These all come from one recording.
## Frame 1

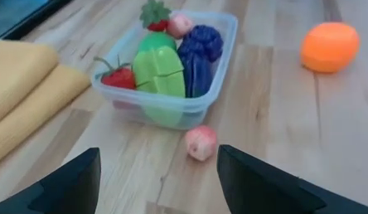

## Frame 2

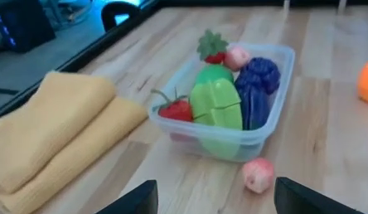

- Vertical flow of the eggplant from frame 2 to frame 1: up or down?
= up
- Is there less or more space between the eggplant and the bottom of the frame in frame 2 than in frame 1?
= less
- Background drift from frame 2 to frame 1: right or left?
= left
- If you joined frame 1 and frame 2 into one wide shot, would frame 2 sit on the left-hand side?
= yes
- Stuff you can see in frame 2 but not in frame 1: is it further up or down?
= up
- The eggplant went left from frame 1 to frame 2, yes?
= no
